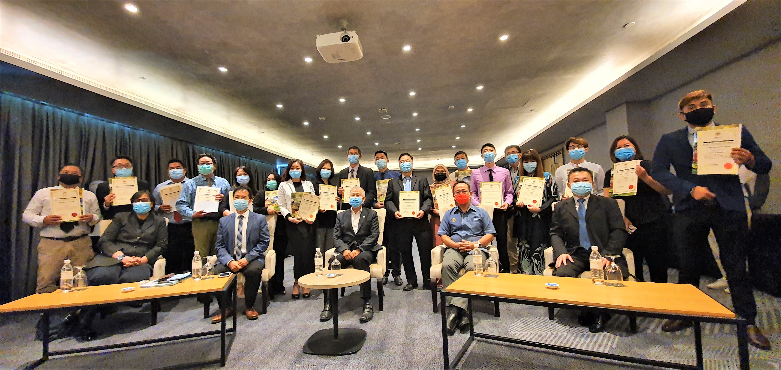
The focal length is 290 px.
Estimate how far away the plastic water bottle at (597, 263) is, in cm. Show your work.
Endpoints: (596, 246), (593, 283)
Real size ≈ 28.2 cm
Apparent size = √((596 - 593)² + (283 - 246)²) = 37 px
Depth = focal length · real size / apparent size = 290 · 28.2 / 37 = 221.0 cm
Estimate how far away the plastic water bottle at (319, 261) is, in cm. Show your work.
Endpoints: (319, 247), (319, 276)
Real size ≈ 27.2 cm
Apparent size = 276 - 247 = 29 px
Depth = focal length · real size / apparent size = 290 · 27.2 / 29 = 272.0 cm
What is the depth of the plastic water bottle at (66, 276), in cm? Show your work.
Endpoints: (67, 259), (66, 290)
Real size ≈ 26.1 cm
Apparent size = √((67 - 66)² + (290 - 259)²) = 31 px
Depth = focal length · real size / apparent size = 290 · 26.1 / 31 = 244.2 cm
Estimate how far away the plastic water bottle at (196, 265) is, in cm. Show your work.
Endpoints: (196, 250), (196, 280)
Real size ≈ 26.7 cm
Apparent size = 280 - 250 = 30 px
Depth = focal length · real size / apparent size = 290 · 26.7 / 30 = 258.1 cm
